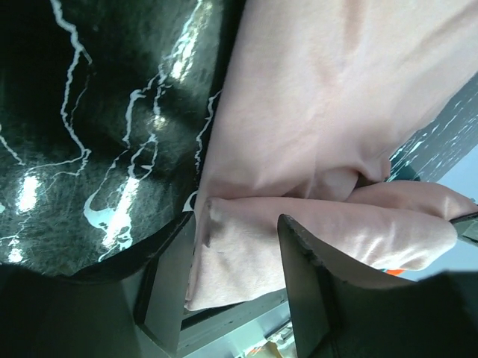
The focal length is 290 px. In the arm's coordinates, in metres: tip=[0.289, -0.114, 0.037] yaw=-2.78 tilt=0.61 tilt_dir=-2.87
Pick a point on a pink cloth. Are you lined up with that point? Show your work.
Pink cloth: pixel (334, 81)
Spot straight below the gripper: (229, 210)
Gap right in the image ≈ 0.068 m
Gap up in the image ≈ 0.047 m
Image right, in the arm's axes = (cos(yaw), sin(yaw)) = (cos(-2.78), sin(-2.78)) = (-0.935, -0.354)
Image up, in the arm's axes = (-sin(yaw), cos(yaw)) = (0.354, -0.935)
Move = gap right × image right + gap up × image up = 0.068 × (-0.935, -0.354) + 0.047 × (0.354, -0.935) = (-0.047, -0.068) m
Target = tip + move = (0.289, -0.114) + (-0.047, -0.068) = (0.242, -0.182) m
Length of the move = √((-0.047)² + (-0.068)²) = 0.083 m
Lined up (within 0.02 m)? 0.083 ≥ 0.02, so no
